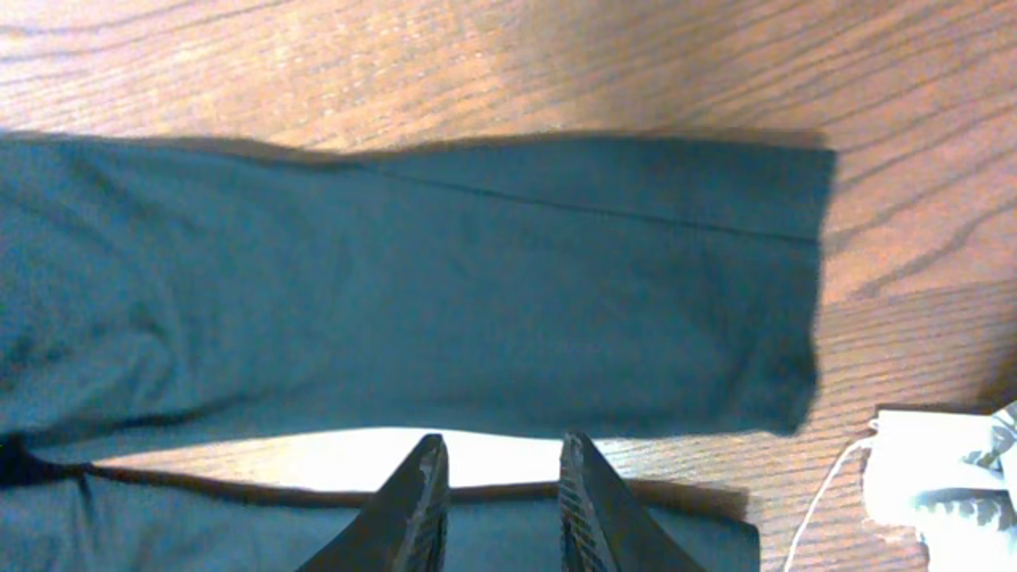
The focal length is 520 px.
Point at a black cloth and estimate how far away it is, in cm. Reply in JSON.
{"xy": [531, 288], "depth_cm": 24.2}
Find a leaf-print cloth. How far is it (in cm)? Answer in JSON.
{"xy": [941, 467], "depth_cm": 20.6}
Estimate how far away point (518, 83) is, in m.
0.241
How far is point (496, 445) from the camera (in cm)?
24.8
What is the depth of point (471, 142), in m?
0.246
